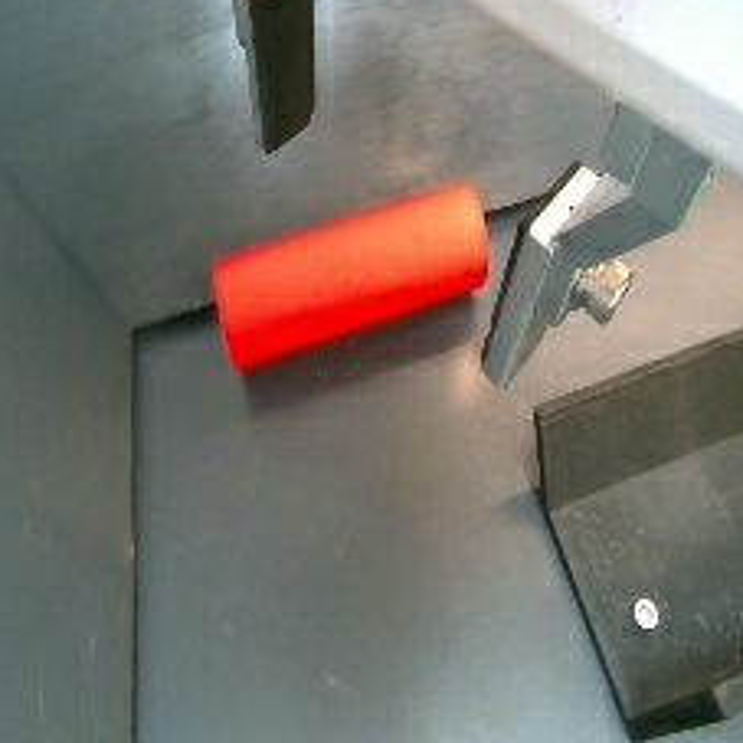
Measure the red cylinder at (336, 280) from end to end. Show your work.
Physical size ≈ 14.8 cm
Edge pixels: (222, 318), (486, 232)
Size in the image = sqrt((486 - 222)^2 + (318 - 232)^2) = 278 px
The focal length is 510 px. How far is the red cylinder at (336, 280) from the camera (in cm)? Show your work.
Depth = focal length * physical size / size in the image = 510 * 14.8 / 278 = 27.2 cm
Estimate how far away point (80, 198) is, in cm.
30.0
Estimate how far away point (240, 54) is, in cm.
30.4
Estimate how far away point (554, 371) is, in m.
0.293
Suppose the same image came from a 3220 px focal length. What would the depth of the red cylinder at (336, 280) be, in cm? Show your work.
Depth = focal length * physical size / size in the image = 3220 * 14.8 / 278 = 171.4 cm
